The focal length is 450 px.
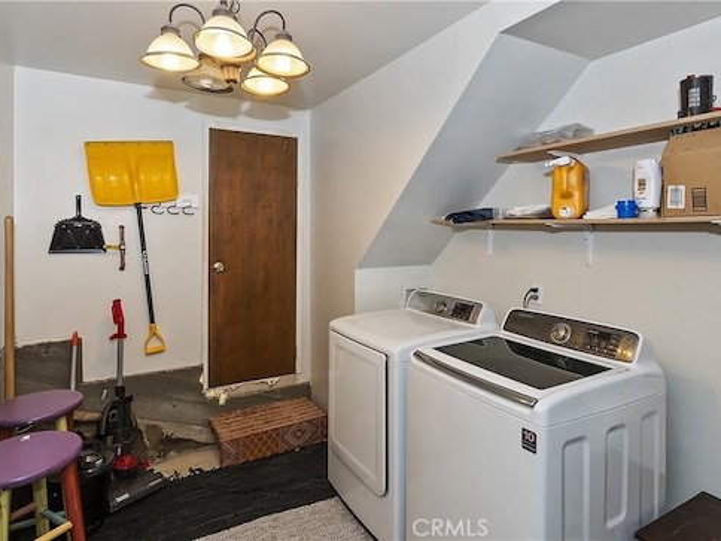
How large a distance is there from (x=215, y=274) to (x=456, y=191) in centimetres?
177

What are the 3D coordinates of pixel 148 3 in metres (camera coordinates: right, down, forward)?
(-0.92, -1.15, 1.93)

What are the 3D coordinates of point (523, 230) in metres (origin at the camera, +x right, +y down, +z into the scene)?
(0.90, -0.22, 2.50)

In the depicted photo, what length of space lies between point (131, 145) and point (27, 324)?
1.27m

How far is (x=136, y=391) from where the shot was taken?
9.82 feet

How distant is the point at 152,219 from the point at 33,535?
6.03 feet

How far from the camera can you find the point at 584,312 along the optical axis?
2.21 m

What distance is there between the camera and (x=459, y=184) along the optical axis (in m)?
2.60

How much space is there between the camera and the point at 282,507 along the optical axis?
7.84 ft

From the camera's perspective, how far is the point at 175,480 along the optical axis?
264cm

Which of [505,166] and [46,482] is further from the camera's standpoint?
[505,166]

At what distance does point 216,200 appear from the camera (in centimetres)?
318

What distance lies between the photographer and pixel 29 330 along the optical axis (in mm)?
2703

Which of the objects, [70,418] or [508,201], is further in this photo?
[508,201]

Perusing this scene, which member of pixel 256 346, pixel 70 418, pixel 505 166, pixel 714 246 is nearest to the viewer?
pixel 714 246

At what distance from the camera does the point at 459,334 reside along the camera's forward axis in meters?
2.15

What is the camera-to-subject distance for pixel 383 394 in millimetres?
1991

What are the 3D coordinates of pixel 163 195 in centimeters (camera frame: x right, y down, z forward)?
(-131, -49, 296)

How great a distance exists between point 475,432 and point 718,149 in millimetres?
1236

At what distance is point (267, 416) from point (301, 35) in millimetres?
2376

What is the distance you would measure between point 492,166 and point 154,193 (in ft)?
7.00

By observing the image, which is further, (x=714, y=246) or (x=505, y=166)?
(x=505, y=166)

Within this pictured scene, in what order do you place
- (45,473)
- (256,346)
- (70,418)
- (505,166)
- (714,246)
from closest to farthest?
1. (45,473)
2. (714,246)
3. (70,418)
4. (505,166)
5. (256,346)
